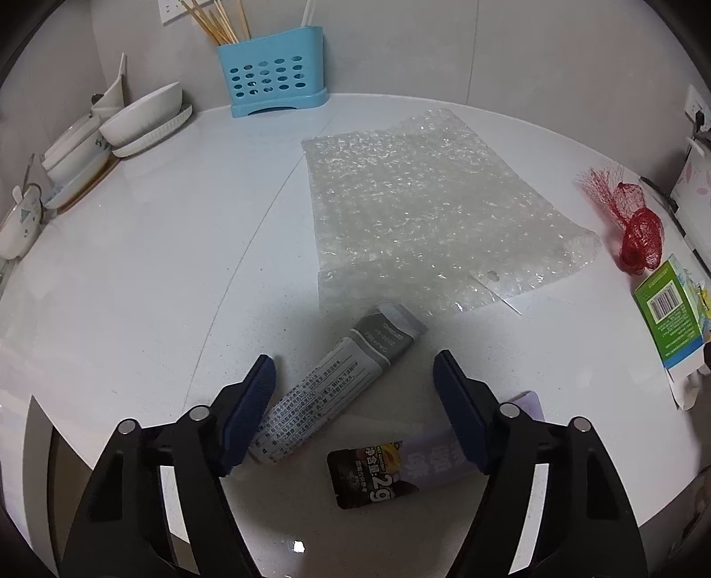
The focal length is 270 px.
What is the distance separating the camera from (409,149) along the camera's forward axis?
0.224m

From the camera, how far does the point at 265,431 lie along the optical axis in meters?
0.097

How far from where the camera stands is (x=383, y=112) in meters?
0.311

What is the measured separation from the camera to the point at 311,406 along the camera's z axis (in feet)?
0.342

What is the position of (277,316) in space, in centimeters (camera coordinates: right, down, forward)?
(-4.0, 1.3, 14.2)

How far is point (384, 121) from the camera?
29.0 centimetres

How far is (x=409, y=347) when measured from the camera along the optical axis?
5.03 inches

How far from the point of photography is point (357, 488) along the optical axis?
8.9 cm

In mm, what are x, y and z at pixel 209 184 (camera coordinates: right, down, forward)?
(-139, -105, 226)

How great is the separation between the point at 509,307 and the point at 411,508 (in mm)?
118

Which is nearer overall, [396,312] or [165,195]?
[396,312]

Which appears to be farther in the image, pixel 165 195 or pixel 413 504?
pixel 165 195

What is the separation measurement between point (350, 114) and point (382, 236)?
25.1 centimetres

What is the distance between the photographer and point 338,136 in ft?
0.820

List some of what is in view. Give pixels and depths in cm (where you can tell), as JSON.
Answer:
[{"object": "clear bubble-wrap sheet", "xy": [426, 208]}, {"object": "counter", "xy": [133, 288], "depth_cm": 15.8}, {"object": "grey tube", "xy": [330, 391], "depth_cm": 10.8}, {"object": "blue plastic utensil holder", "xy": [275, 73], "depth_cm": 28.6}]

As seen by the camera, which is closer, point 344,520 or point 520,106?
point 344,520

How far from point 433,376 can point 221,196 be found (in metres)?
0.217

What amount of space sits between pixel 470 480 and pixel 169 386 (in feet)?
0.515
